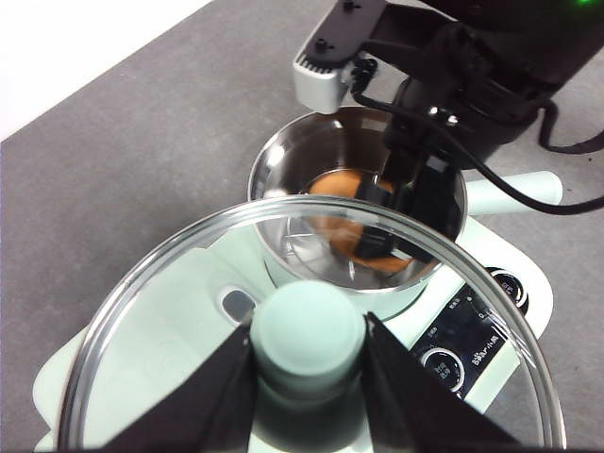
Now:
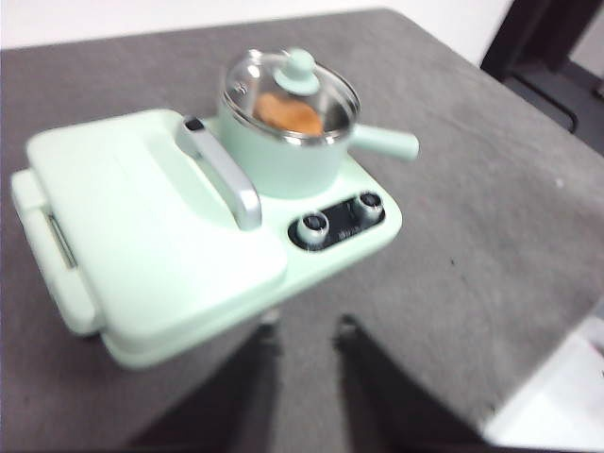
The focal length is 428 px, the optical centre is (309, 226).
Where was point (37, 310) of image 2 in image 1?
out of view
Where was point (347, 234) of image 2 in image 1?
[483, 354]
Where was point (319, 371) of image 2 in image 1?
out of view
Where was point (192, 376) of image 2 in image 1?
out of view
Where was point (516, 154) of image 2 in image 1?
out of view
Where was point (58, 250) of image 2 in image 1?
out of view
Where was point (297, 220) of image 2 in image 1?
hidden
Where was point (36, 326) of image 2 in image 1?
out of view
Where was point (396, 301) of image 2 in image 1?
[562, 398]
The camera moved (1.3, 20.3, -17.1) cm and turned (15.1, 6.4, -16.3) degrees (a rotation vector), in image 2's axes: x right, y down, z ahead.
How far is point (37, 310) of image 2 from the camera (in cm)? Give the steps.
In image 1: out of view, so can't triangulate
Depth by eye ≈ 40.2 cm
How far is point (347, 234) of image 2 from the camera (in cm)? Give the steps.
In image 1: (483, 354)
Lens distortion: small
With the camera's turn undone = (483, 354) rotated by (-15.1, -6.4, 16.3) degrees = (386, 526)
Parallax in y = 526 - 234 = 292 px
Pixels from centre = 526 - 226 = 300 px
Depth = (focal length × move down - pixels from centre × move ahead) / parallax = (428 × 20.3 - 300 × (-17.1)) / 292 = (8688.4 - (-5130)) / 292 = 13818.4 / 292 = 47.3 cm
